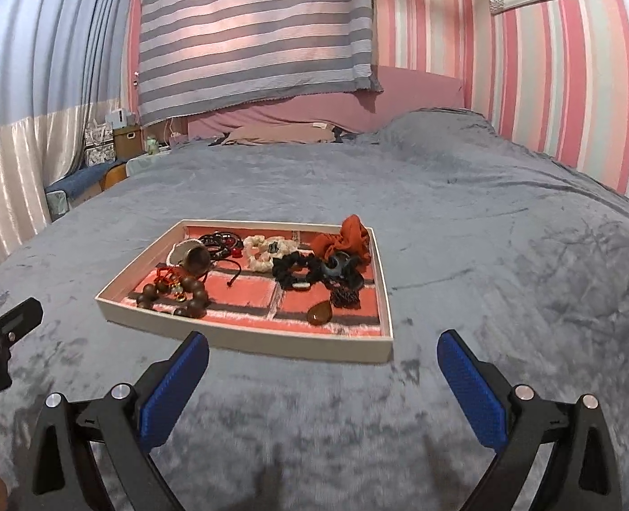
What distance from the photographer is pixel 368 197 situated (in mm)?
659

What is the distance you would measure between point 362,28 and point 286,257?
1.742 metres

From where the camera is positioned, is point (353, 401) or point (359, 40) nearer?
point (353, 401)

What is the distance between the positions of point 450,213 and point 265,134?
1300 mm

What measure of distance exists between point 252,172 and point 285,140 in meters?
0.698

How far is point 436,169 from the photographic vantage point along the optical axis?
2.789 feet

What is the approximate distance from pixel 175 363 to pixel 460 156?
35.80 inches

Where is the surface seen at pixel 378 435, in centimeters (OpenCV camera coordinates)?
(4.8, 13.8, 17.7)

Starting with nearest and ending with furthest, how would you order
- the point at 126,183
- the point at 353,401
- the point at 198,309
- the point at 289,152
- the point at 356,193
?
the point at 353,401
the point at 198,309
the point at 356,193
the point at 126,183
the point at 289,152

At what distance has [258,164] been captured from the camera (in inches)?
38.69

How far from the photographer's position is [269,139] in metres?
1.474

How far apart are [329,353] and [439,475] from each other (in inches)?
5.67

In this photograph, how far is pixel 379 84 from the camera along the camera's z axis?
5.131 feet

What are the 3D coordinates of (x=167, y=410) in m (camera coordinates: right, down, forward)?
(-0.047, 0.049, 0.070)

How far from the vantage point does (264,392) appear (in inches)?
8.34

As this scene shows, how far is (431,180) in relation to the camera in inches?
30.56

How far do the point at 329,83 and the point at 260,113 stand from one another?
0.497m

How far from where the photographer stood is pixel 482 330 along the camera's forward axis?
0.260 meters

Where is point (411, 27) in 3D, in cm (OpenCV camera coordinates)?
(69.1, -165.8, 142.7)

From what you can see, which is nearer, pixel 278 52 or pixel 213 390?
pixel 213 390

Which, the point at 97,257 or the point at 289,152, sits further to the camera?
the point at 289,152

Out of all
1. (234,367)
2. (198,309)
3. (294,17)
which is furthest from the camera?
(294,17)

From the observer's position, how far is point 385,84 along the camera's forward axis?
1.586 metres
